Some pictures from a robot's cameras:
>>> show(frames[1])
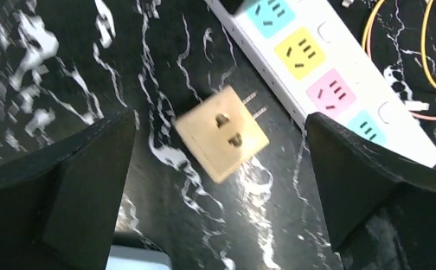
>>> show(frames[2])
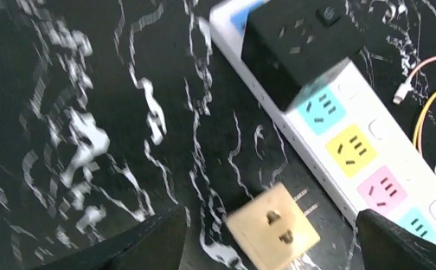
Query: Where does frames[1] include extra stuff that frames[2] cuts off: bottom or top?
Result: bottom
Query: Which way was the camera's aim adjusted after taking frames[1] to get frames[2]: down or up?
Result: up
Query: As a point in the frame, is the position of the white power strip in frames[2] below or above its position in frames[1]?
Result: below
